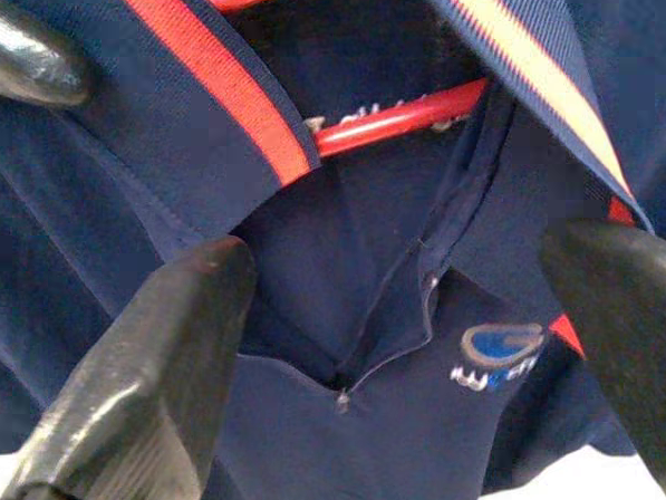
Of the two, the spot at x=552, y=266 and the spot at x=387, y=252, which is closest to the camera?
Answer:
spot at x=552, y=266
Given the spot at x=76, y=19 and the spot at x=397, y=269, return the one farther from the camera.
Answer:
spot at x=397, y=269
Now find how far the spot at x=387, y=252 is from the spot at x=397, y=269. (in inches) Number only.
Answer:
0.3
